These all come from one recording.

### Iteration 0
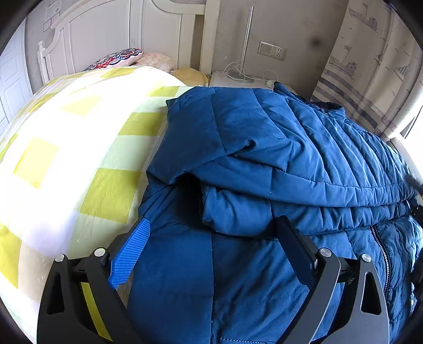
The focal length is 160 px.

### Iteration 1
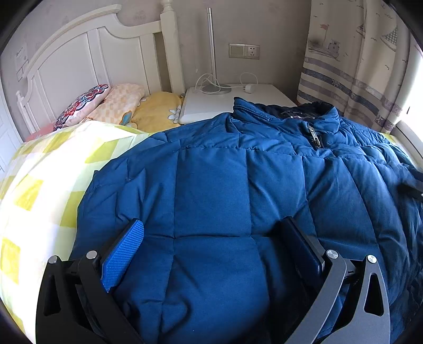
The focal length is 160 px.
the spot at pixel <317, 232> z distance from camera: 101 mm
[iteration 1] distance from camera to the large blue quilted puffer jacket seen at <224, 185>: 123 mm
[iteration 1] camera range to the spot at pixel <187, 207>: 116 mm
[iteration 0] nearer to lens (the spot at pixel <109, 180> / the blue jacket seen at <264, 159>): The blue jacket seen at <264, 159>
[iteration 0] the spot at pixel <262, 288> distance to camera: 85 mm
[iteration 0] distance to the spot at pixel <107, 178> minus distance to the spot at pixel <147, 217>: 32 mm
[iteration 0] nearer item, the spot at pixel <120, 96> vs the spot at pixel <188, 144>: The spot at pixel <188, 144>
